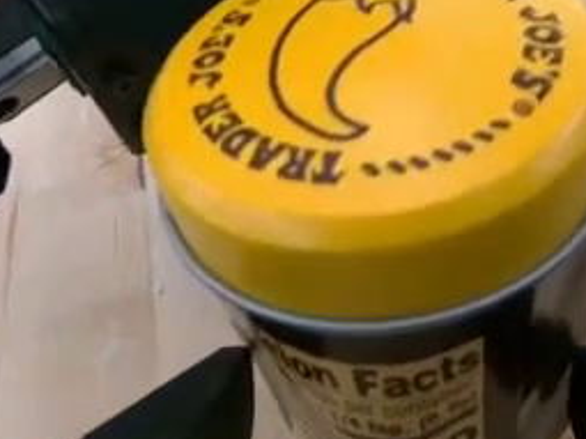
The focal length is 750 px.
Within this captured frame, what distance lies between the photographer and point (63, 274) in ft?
0.734

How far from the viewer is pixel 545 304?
0.239ft

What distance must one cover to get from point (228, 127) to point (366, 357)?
0.026 meters

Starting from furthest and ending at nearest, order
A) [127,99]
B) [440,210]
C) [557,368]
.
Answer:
[127,99], [557,368], [440,210]

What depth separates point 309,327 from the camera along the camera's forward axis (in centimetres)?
7.2

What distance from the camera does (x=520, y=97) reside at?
6.7cm

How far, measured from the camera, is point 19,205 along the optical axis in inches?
9.91

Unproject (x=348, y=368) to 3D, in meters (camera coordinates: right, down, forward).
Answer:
(0.006, 0.015, 0.075)

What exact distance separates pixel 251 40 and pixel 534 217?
3.6 centimetres

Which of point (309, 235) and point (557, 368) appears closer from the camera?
point (309, 235)

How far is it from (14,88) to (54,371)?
0.089 m

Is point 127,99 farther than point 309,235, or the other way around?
point 127,99

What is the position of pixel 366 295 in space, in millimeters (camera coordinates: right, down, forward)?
(7, 7, 67)

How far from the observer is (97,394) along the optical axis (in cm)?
19.0

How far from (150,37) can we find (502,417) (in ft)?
0.274

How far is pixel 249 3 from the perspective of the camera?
0.281 feet

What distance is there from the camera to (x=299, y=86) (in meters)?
0.074

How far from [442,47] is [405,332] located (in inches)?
1.10

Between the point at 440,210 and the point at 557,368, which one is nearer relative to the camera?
the point at 440,210

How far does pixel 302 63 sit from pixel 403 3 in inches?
0.50

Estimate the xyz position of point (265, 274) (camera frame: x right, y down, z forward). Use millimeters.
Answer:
(-2, 5, 69)

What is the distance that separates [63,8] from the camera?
0.122 metres

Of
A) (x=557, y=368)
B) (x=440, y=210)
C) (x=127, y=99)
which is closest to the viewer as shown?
(x=440, y=210)
